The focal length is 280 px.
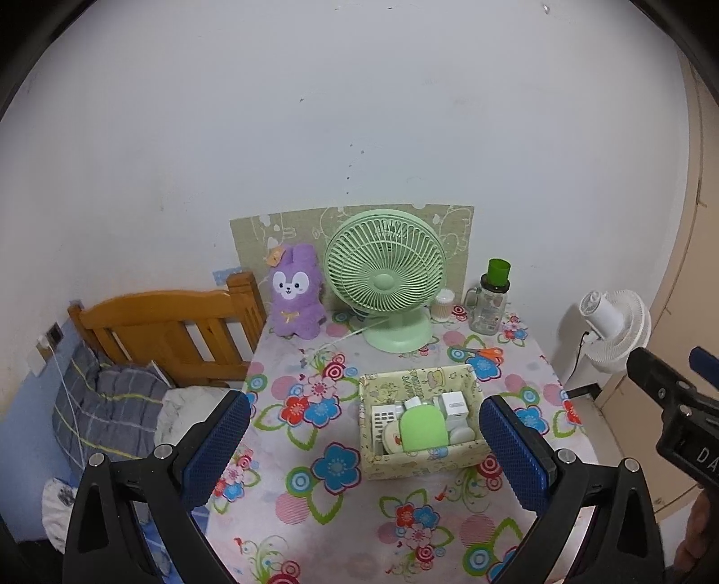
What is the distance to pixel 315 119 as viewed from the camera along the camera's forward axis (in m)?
0.47

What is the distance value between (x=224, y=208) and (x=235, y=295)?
229 millimetres

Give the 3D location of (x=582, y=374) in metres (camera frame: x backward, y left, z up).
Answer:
(-1.085, -1.156, -0.320)

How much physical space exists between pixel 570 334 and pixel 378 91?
104.5 cm

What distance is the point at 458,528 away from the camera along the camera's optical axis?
305 mm

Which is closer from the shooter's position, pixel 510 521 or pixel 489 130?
pixel 510 521

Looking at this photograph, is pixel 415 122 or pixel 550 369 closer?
pixel 415 122

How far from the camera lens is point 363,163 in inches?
21.21

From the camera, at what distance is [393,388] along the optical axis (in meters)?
0.46

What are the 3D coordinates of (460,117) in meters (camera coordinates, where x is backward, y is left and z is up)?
(-0.467, -0.216, 0.435)

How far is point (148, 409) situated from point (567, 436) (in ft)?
3.75

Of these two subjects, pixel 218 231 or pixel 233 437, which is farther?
pixel 218 231

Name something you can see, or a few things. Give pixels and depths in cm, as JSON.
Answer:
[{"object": "box", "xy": [422, 462], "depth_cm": 33.5}, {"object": "green fan", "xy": [386, 279], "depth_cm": 45.8}, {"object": "flowered table", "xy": [287, 454], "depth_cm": 43.0}]

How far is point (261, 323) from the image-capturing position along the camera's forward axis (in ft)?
2.40

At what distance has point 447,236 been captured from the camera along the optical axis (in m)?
0.65

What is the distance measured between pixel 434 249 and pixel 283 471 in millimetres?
453

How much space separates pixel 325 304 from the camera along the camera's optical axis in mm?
753

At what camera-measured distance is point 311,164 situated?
0.53m
